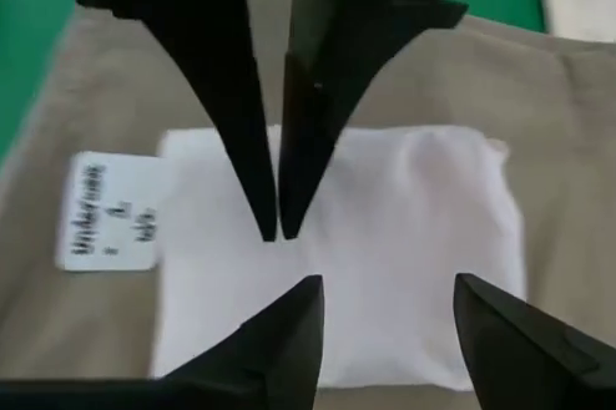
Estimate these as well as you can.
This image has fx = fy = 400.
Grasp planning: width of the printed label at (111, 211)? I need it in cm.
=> around 3.7 centimetres
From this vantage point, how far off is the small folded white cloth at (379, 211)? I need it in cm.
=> around 15.7 centimetres
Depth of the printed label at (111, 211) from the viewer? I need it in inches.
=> around 6.4 inches
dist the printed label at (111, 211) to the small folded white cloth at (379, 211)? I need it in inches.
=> around 4.3 inches
